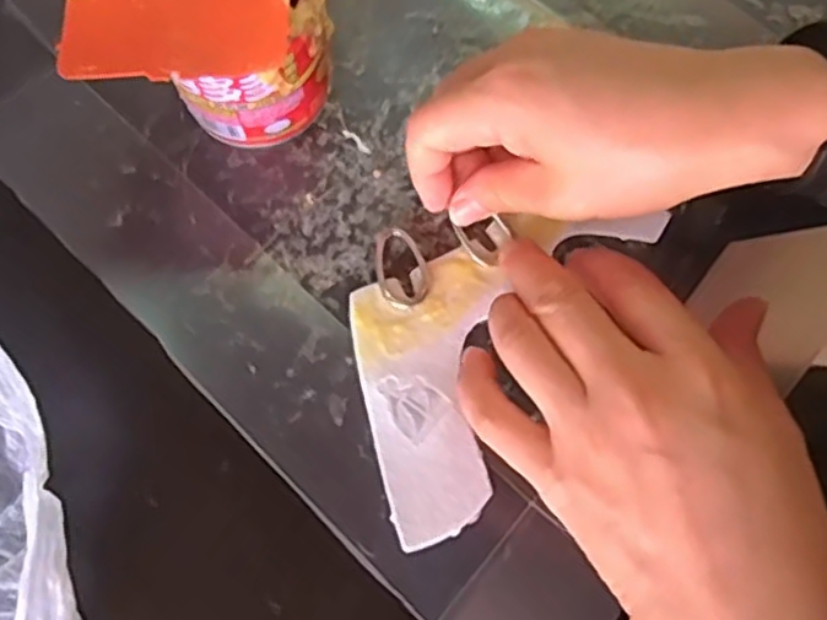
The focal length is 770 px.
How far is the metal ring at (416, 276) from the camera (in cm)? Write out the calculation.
Endpoints: (383, 230), (416, 305)
True size ≈ 3.3 cm
Size in the image = √((416 - 383)² + (305 - 230)²) = 82 px
Depth = focal length × true size / size in the image = 770 × 3.3 / 82 = 31.0 cm
